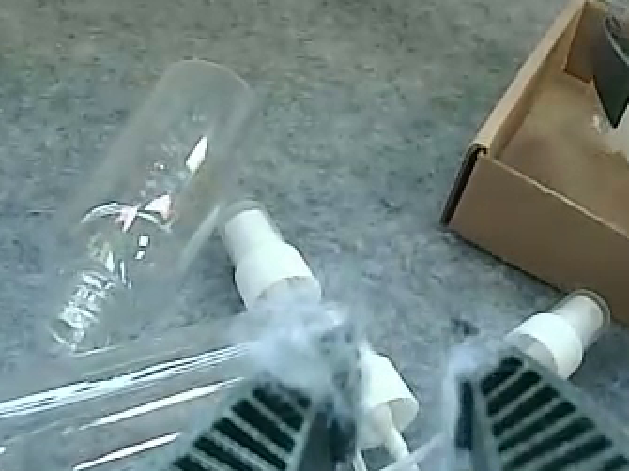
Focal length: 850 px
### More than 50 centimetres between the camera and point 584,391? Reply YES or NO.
NO

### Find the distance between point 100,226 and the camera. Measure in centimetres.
29 centimetres

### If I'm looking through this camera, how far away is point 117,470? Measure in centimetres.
23 centimetres

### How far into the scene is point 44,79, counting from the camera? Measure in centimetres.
34 centimetres

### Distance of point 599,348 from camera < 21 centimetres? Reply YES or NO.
NO

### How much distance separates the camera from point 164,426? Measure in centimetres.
24 centimetres

